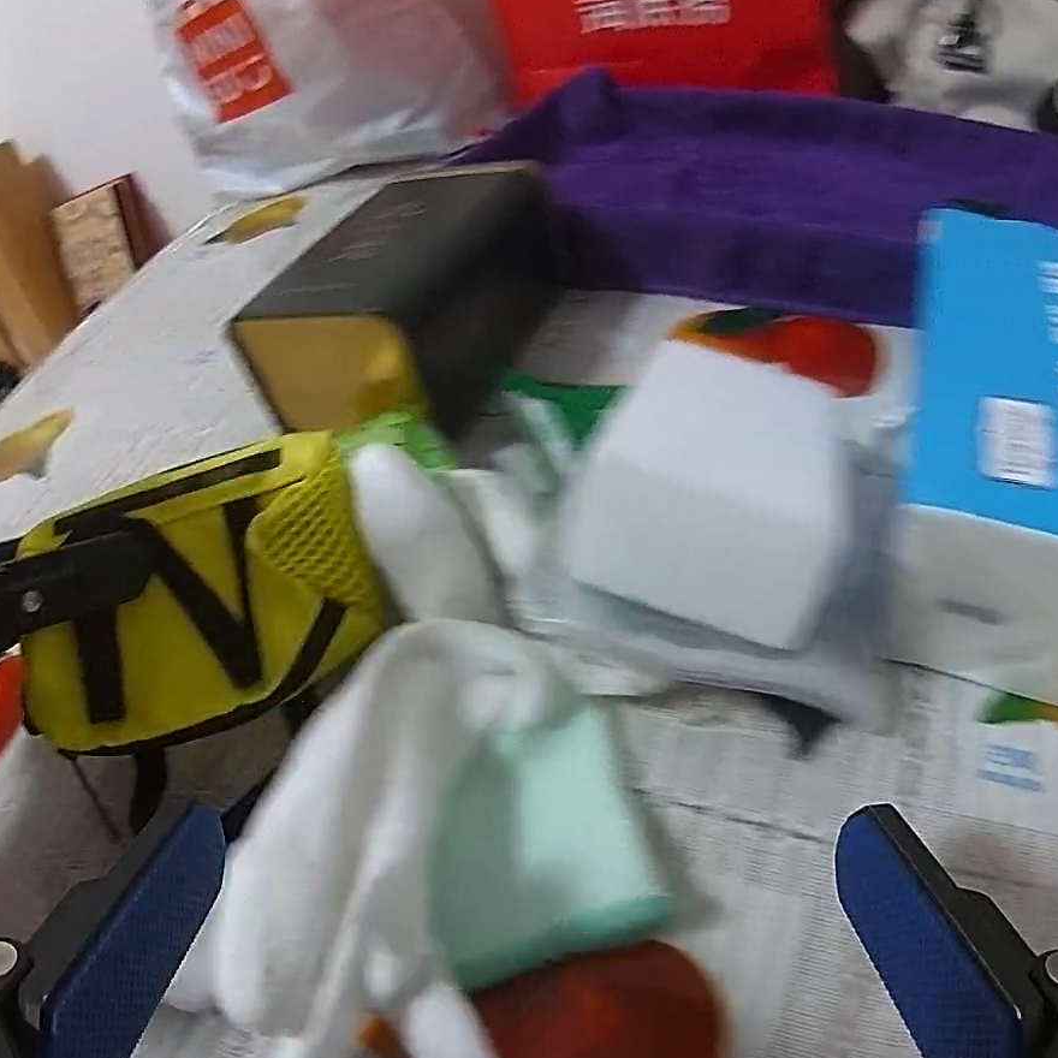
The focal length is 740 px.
The white sponge block at (709, 507) width?
Answer: 5.2 centimetres
From the camera's point of view, is the purple towel at (737, 197) or the white sponge block at (709, 507) farther away?
Answer: The purple towel
